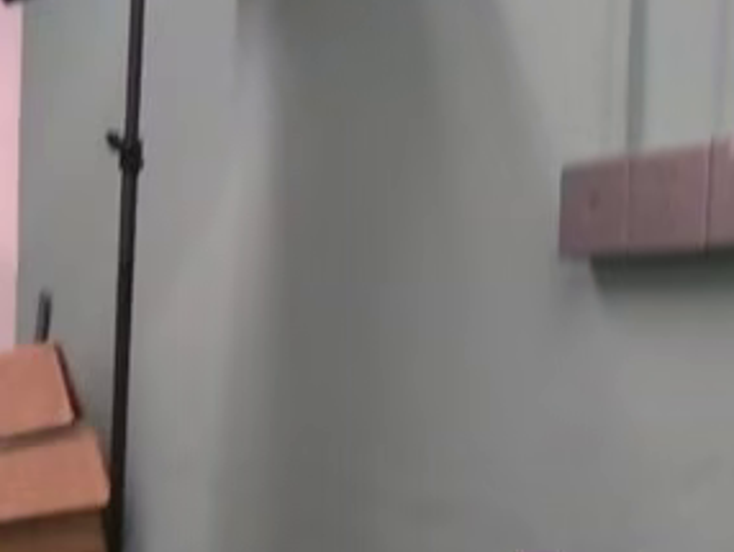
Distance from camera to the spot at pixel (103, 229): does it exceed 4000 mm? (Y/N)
N
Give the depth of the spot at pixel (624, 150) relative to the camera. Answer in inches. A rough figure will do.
approx. 36 in
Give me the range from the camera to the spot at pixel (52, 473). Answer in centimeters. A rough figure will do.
approx. 180 cm
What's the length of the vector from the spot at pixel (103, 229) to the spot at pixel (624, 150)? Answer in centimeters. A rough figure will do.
approx. 142 cm
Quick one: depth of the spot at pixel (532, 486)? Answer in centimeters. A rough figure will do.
approx. 99 cm
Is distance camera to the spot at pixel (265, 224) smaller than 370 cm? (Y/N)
Y
